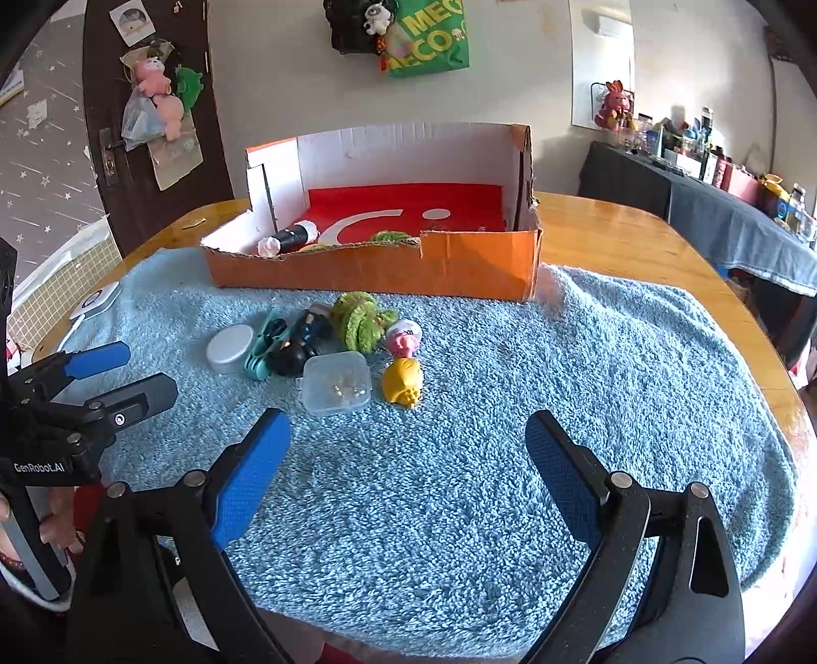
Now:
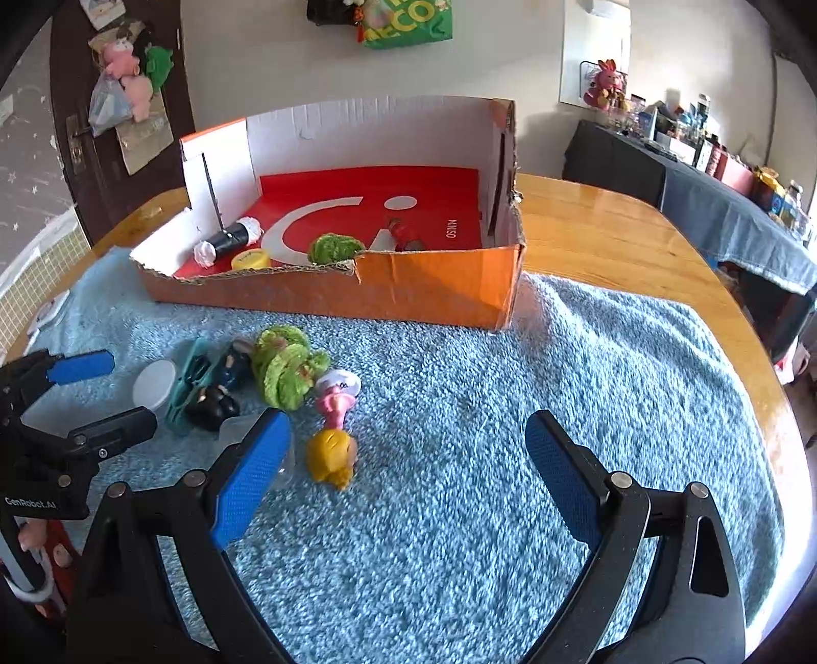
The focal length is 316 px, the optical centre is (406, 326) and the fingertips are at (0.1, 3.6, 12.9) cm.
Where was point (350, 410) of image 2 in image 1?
[415, 350]
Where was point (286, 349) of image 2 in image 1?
[364, 303]
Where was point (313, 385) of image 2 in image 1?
[384, 333]
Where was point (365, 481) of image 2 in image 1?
[429, 402]
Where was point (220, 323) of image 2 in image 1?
[289, 300]
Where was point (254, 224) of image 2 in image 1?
[312, 226]
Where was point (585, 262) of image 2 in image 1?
[594, 259]
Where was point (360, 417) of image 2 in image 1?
[421, 358]
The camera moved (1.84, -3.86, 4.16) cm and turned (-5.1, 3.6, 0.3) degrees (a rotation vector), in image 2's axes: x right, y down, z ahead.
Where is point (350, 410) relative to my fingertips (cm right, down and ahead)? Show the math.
In image 1: (415, 350)
Lens distortion: small
Corrected for the turn = (415, 350) rotated by (5.1, -3.6, -0.3) degrees = (395, 322)
Shift in y = 322 − 410 = -88 px
Pixels from centre = 322 − 326 = -4 px
Depth = (focal length × move down − pixels from centre × move ahead) / shift = (316 × (-3.86) − (-4) × 4.16) / (-88) = (-1219.76 − (-16.64)) / (-88) = -1203.12 / (-88) = 13.7 cm
Right of the camera ≈ -2.5 cm
Down from the camera ≈ 3.8 cm
From the fingertips = (right, down, depth) − fingertips = (-2.5, 3.8, 13.7) − (0.1, 3.6, 12.9) = (-2.6, 0.2, 0.8) cm
Is that point where the fingertips would close? maybe
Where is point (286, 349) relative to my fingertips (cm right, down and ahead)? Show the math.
In image 1: (364, 303)
Lens distortion: small
Corrected for the turn = (364, 303) rotated by (5.1, -3.6, -0.3) degrees = (343, 274)
Shift in y = 274 − 349 = -75 px
Pixels from centre = 274 − 326 = -52 px
Depth = (focal length × move down − pixels from centre × move ahead) / shift = (316 × (-3.86) − (-52) × 4.16) / (-75) = (-1219.76 − (-216.32)) / (-75) = -1003.44 / (-75) = 13.4 cm
Right of the camera ≈ -5.3 cm
Down from the camera ≈ 1.0 cm
From the fingertips = (right, down, depth) − fingertips = (-5.3, 1.0, 13.4) − (0.1, 3.6, 12.9) = (-5.4, -2.6, 0.5) cm
Is that point where the fingertips would close? no
